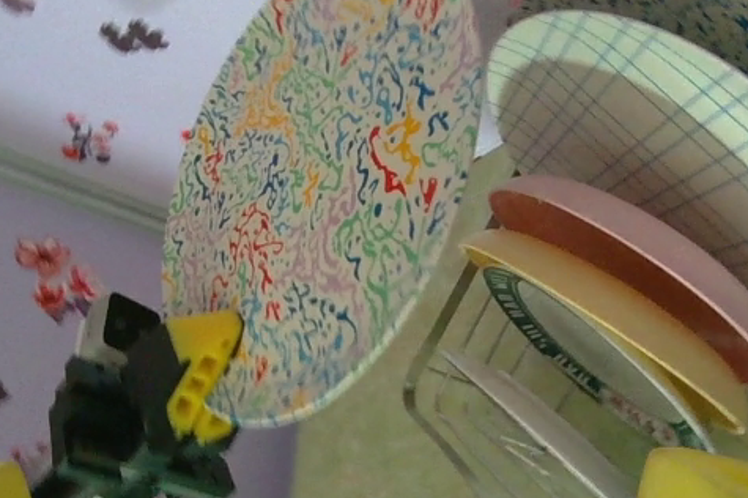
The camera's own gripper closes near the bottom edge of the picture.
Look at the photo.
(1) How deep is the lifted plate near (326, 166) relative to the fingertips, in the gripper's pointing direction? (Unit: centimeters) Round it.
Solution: 21 centimeters
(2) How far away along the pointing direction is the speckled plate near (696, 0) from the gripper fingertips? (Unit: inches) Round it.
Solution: 10 inches
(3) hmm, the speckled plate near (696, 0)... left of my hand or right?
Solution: right
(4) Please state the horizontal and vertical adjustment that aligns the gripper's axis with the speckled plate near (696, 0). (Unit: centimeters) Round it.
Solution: right: 18 centimeters, up: 6 centimeters
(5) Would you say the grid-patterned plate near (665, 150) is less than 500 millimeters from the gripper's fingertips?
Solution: yes
